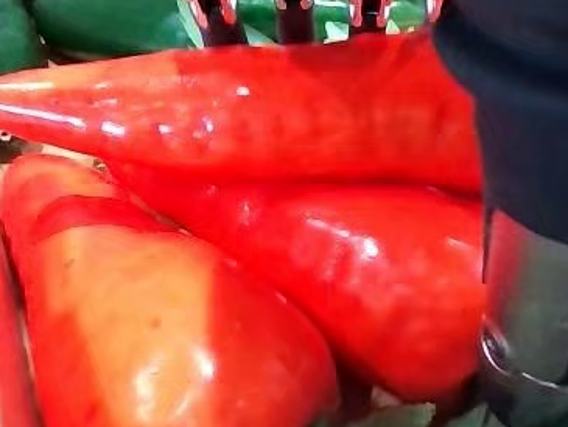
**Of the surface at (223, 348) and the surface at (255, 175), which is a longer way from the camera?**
the surface at (255, 175)

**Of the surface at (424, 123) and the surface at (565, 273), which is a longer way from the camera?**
the surface at (424, 123)

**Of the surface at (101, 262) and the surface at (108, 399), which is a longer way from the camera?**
the surface at (101, 262)

